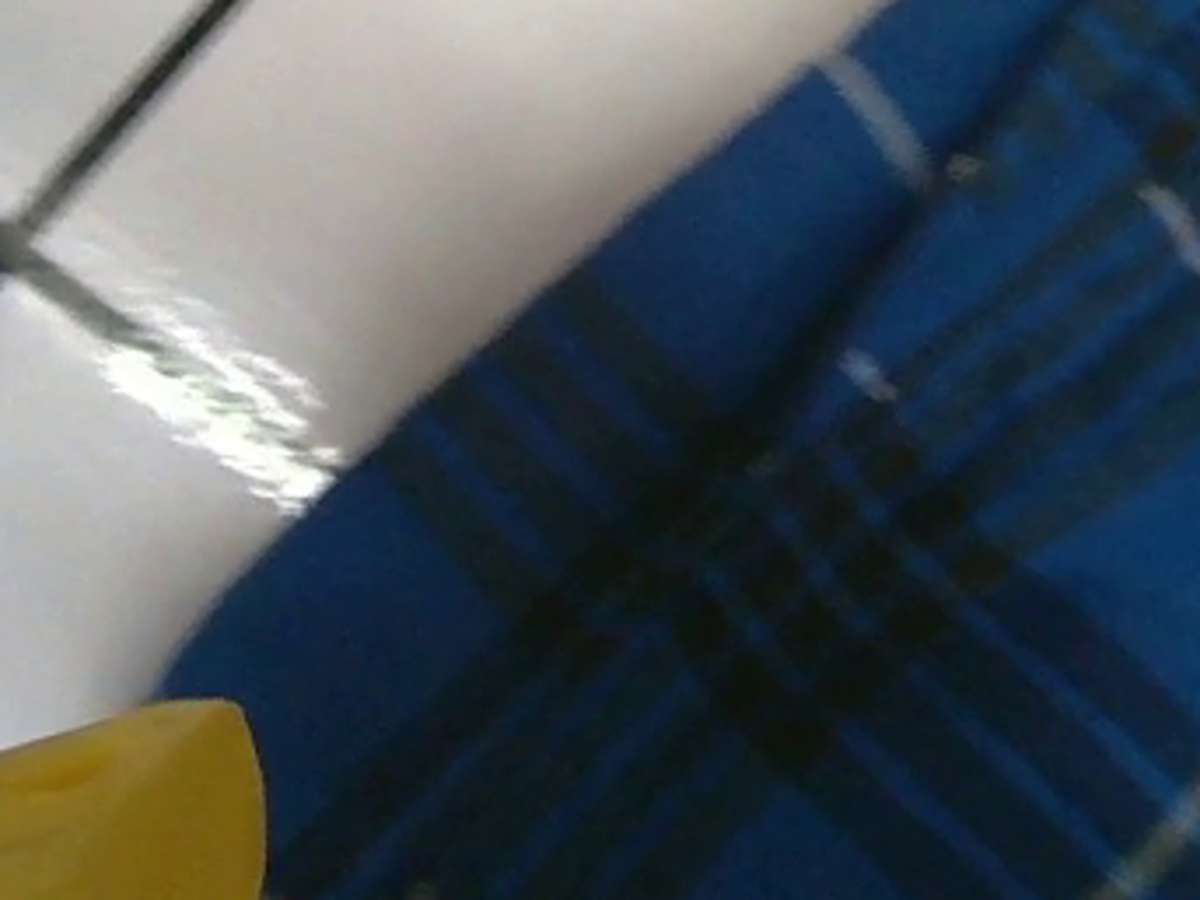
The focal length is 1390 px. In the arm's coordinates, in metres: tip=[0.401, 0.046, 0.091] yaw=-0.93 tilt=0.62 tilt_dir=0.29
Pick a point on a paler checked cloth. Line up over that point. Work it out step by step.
Paler checked cloth: at (753, 688)
Spot straight below the gripper: (601, 634)
Gap right in the image ≈ 0.019 m
Gap up in the image ≈ -0.008 m
Image right, in the arm's axes = (cos(yaw), sin(yaw)) = (cos(-0.93), sin(-0.93)) = (0.598, -0.802)
Image up, in the arm's axes = (-sin(yaw), cos(yaw)) = (0.802, 0.598)
Move = gap right × image right + gap up × image up = 0.019 × (0.598, -0.802) + (-0.008) × (0.802, 0.598) = (0.005, -0.020) m
Goal = tip + move = (0.401, 0.046) + (0.005, -0.020) = (0.406, 0.026) m
Length of the move = √(0.005² + (-0.020)²) = 0.021 m
Lined up before the move (within 0.02 m)? 0.021 ≥ 0.02, so no
